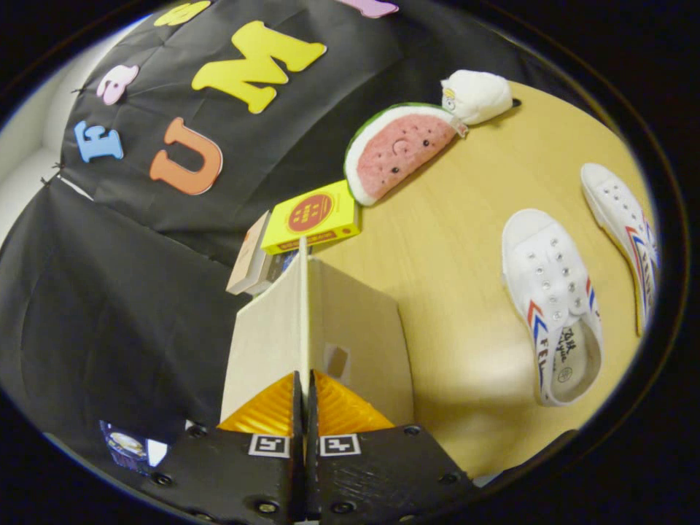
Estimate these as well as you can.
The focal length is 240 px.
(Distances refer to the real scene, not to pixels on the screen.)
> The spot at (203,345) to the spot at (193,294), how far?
~26.3 centimetres
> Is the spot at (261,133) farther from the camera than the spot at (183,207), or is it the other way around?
I'd go with the spot at (183,207).
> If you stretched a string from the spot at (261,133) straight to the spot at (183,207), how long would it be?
About 51.6 centimetres.
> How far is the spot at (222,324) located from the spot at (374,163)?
Close to 95.0 centimetres.
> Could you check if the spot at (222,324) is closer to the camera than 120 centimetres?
Yes
